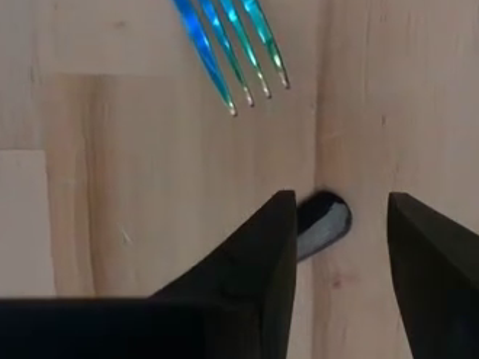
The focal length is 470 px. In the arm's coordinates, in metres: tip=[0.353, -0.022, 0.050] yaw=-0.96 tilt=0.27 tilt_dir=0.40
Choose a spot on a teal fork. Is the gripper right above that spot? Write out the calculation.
Teal fork: at (217, 26)
Going straight down, the gripper lands at: (330, 176)
Gap right in the picture ~ -0.039 m
Gap up in the picture ~ 0.051 m
Picture right, in the arm's axes = (cos(yaw), sin(yaw)) = (cos(-0.96), sin(-0.96)) = (0.574, -0.819)
Picture up, in the arm's axes = (-sin(yaw), cos(yaw)) = (0.819, 0.574)
Move = gap right * picture right + gap up * picture up = -0.039 * (0.574, -0.819) + 0.051 * (0.819, 0.574) = (0.019, 0.061) m
Target = tip + move = (0.353, -0.022) + (0.019, 0.061) = (0.372, 0.039) m
Length of the move = sqrt(0.019**2 + 0.061**2) = 0.064 m
Lined up (within 0.02 m)? 0.064 >= 0.02, so no
